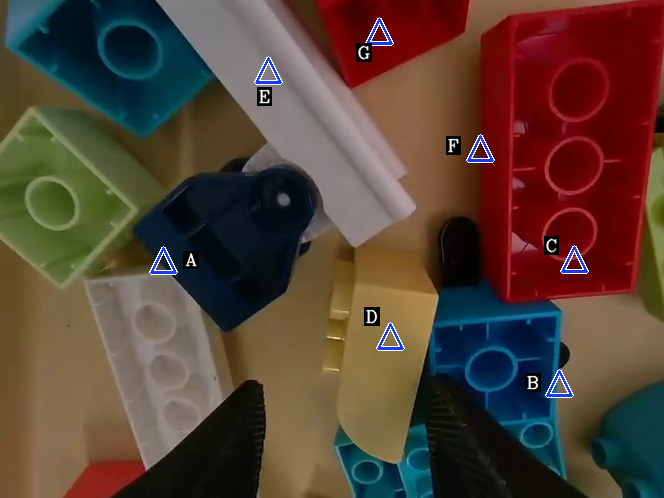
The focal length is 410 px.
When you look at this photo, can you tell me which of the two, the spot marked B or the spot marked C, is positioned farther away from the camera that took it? spot marked B
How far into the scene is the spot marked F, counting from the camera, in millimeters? 116
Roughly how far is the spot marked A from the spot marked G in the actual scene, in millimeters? 75
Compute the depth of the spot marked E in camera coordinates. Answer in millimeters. 76
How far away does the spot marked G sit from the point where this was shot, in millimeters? 97
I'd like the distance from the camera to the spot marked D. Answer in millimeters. 100
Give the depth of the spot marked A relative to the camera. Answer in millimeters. 93
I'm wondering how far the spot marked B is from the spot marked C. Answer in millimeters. 53
